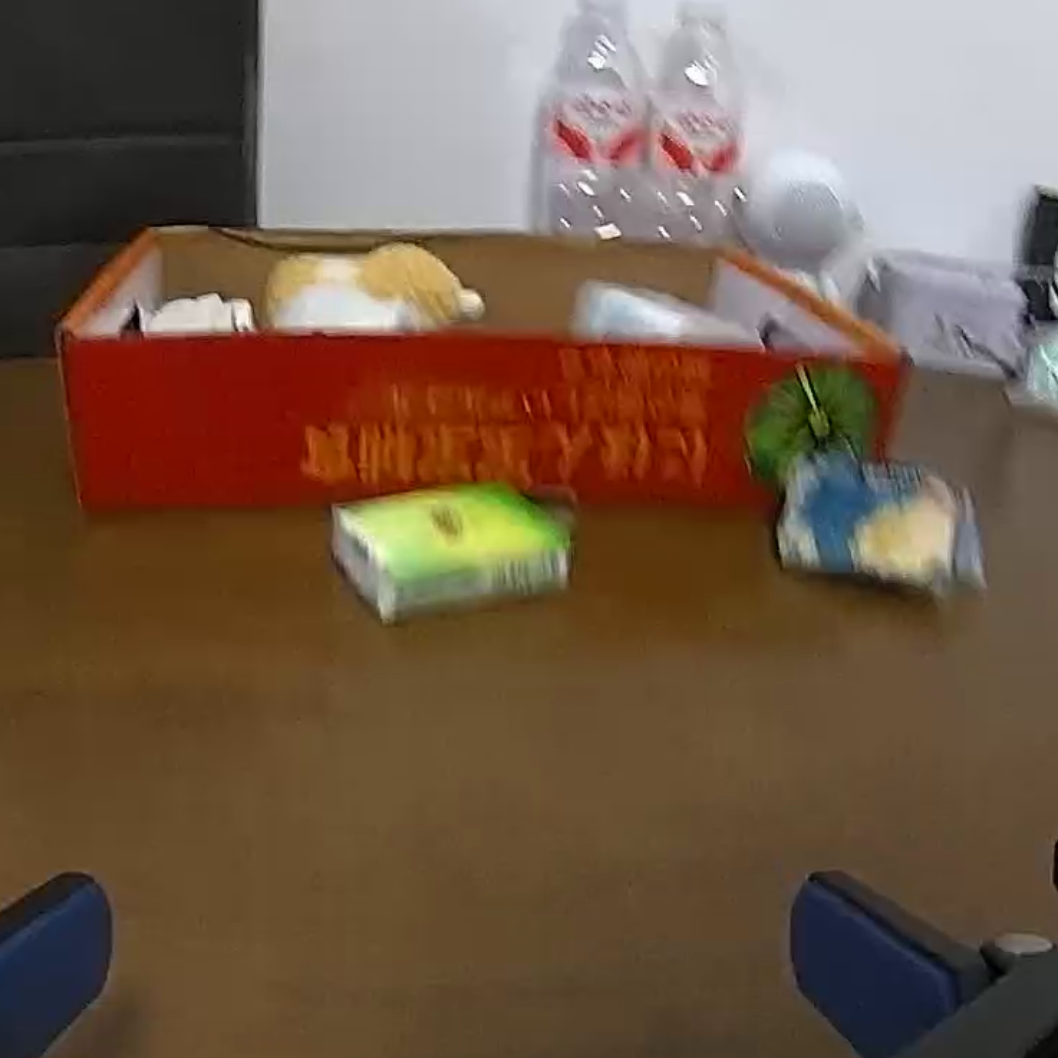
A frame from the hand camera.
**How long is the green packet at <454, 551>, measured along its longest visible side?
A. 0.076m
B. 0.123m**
A.

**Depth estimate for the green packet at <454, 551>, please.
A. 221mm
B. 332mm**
B.

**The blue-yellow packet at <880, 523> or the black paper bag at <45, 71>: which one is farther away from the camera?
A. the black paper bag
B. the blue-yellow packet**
A.

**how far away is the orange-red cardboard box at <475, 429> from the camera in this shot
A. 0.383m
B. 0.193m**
A.

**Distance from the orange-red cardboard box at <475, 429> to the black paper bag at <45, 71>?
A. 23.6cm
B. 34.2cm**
B.

